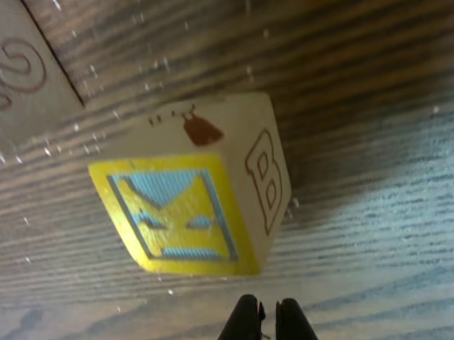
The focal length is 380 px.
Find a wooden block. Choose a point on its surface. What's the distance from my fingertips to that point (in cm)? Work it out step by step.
Where the fingertips would meet: at (277, 316), depth ≈ 9.5 cm
Wooden block: at (191, 179), depth ≈ 6.9 cm
Ahead = object depth - fingertip depth = 6.9 - 9.5 = -2.6 cm
Right of the fingertips ≈ -1.6 cm
Down from the fingertips ≈ -3.5 cm
Total distance = sqrt(ahead^2 + right^2 + down^2) = sqrt((-2.6)^2 + (-1.6)^2 + (-3.5)^2) = 4.6 cm
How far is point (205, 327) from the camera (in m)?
0.149
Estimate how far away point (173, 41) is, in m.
0.087
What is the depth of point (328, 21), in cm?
7.7
